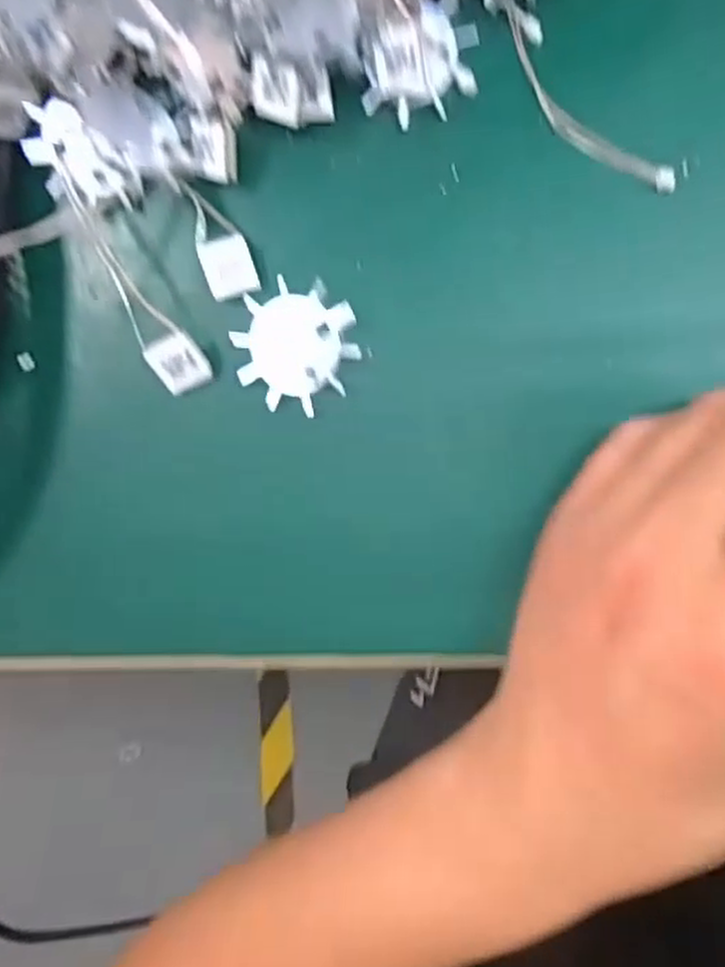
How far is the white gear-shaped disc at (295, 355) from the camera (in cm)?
25.1
